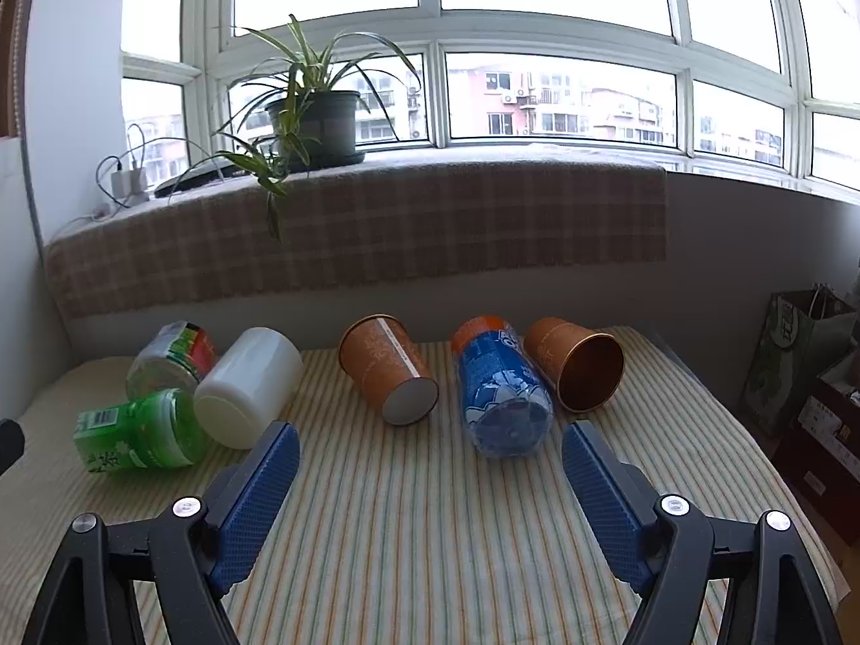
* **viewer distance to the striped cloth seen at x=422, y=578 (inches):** 7.9
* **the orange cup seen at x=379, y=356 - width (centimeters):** 5.7
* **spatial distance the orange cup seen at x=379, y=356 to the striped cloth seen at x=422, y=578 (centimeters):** 18.1
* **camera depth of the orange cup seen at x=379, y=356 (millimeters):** 328
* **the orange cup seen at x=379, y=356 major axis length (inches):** 4.1
